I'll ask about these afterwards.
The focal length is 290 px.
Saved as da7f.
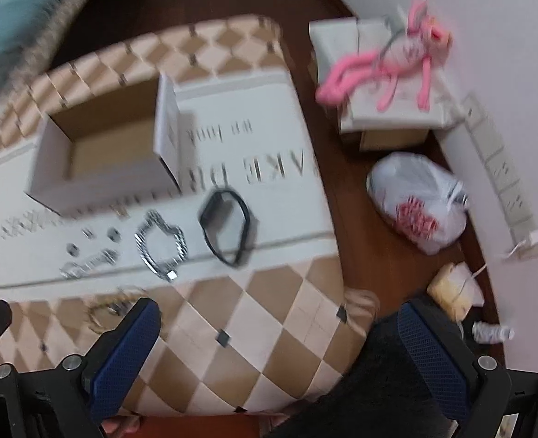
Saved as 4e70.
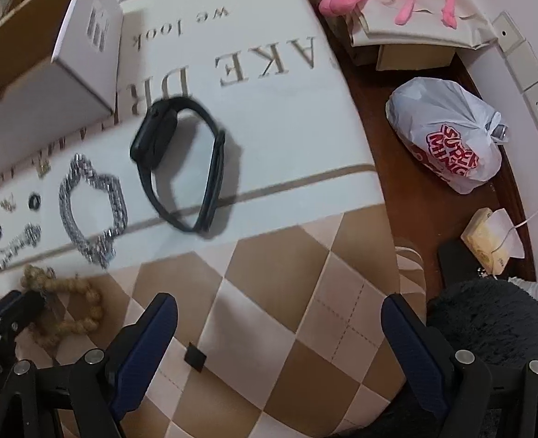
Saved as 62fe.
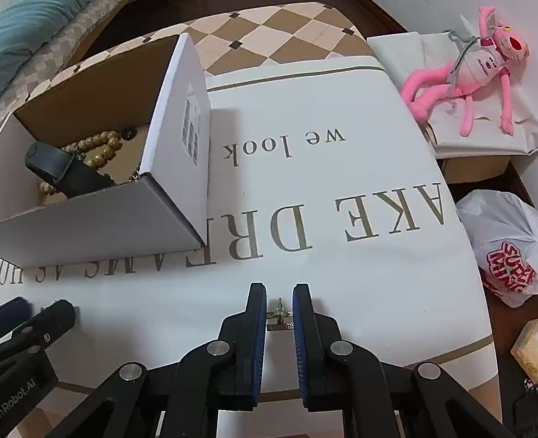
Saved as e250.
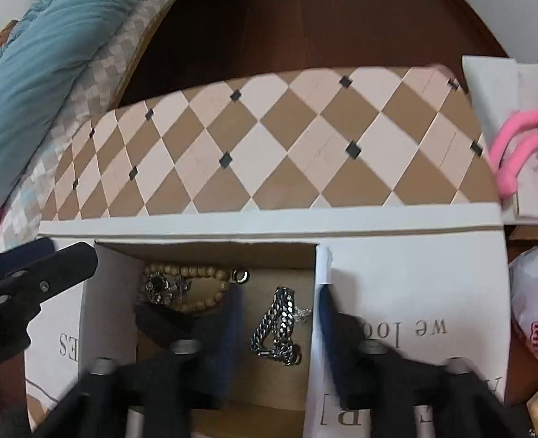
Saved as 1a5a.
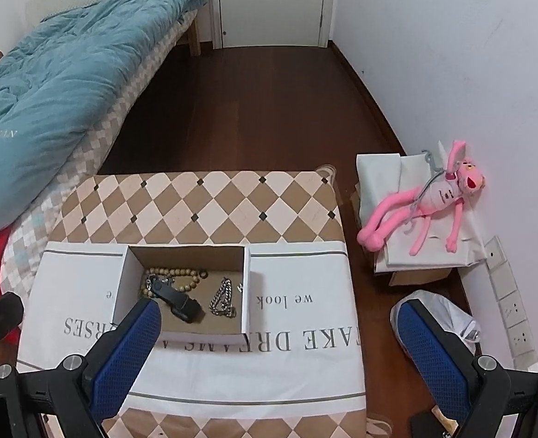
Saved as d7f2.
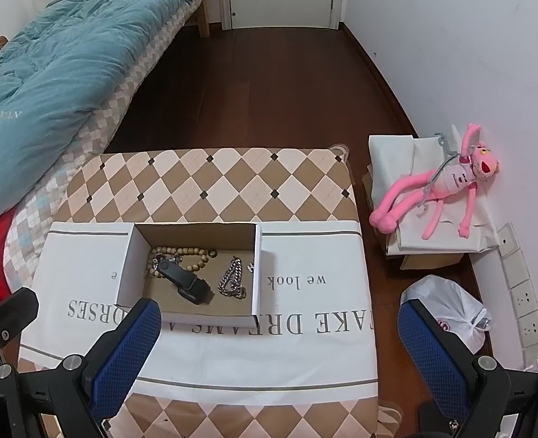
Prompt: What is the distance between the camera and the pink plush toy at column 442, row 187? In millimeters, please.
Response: 730

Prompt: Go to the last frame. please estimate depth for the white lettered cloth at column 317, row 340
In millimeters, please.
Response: 351

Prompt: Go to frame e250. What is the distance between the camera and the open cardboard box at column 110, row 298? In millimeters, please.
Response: 208

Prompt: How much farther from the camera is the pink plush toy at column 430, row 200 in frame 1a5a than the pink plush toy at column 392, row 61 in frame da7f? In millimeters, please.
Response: 113

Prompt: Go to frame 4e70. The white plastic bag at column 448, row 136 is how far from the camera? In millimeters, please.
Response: 445

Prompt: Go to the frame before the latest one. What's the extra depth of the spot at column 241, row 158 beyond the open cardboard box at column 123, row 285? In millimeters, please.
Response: 889

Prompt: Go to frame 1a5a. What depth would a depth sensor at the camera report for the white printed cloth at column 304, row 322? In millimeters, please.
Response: 389

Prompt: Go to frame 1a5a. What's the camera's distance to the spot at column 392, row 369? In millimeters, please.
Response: 718

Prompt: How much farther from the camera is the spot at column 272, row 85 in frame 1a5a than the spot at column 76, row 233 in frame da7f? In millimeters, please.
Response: 1339

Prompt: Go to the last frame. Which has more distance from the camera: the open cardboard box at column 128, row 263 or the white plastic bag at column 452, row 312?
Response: white plastic bag

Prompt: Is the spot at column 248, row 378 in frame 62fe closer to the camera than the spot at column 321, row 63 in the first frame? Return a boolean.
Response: true

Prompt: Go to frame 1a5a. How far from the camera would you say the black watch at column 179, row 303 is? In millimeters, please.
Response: 355

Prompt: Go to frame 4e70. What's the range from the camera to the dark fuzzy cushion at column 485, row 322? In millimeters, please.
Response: 143

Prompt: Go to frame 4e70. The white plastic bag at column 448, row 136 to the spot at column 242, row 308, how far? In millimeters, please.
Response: 501

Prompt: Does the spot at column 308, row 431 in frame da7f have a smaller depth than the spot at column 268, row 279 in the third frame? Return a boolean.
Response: false

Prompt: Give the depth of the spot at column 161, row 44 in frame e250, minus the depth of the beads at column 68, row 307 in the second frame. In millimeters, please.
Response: 1035

